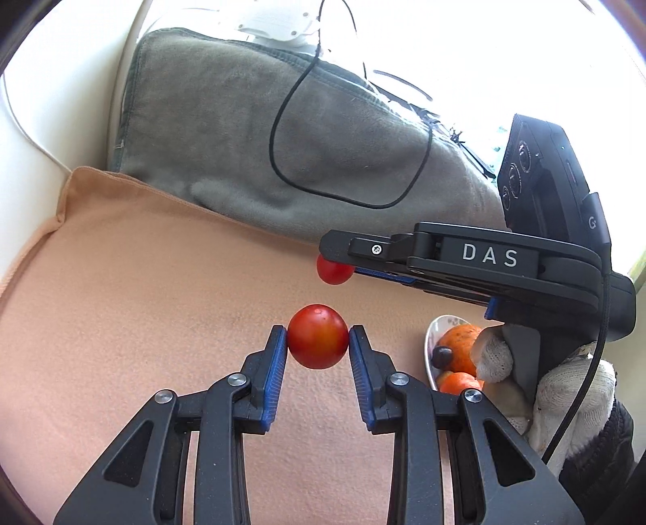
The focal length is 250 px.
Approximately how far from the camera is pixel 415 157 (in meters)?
0.24

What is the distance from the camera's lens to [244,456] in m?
0.12

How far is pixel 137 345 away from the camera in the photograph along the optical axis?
0.14m

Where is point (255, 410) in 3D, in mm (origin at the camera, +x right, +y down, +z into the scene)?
(-20, 45, 68)

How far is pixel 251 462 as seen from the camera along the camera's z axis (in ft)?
0.40

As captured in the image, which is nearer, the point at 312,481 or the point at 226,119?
the point at 312,481

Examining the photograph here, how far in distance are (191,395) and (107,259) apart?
182 millimetres

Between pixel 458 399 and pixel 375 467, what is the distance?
138 mm

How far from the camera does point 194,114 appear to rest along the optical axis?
19.3cm

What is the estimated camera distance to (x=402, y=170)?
0.802 ft

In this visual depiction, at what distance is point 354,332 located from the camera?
113mm

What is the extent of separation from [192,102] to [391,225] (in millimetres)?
255

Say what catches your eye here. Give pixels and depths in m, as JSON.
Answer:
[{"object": "flowered plate", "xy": [430, 335], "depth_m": 0.249}, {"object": "peach cloth", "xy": [141, 307], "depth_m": 0.159}, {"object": "smaller red tomato", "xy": [333, 274], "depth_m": 0.158}, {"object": "grey cushion", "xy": [283, 141], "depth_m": 0.212}, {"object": "red-orange cherry tomato", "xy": [317, 339], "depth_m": 0.107}, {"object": "dark grape", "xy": [442, 355], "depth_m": 0.223}]

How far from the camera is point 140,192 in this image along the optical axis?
0.21 meters

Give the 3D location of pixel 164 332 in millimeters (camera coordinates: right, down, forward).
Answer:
(-116, 48, 157)

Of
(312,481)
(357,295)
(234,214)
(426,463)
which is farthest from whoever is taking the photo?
(357,295)

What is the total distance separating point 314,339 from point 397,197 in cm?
20.8

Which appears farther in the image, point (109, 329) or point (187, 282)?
point (187, 282)
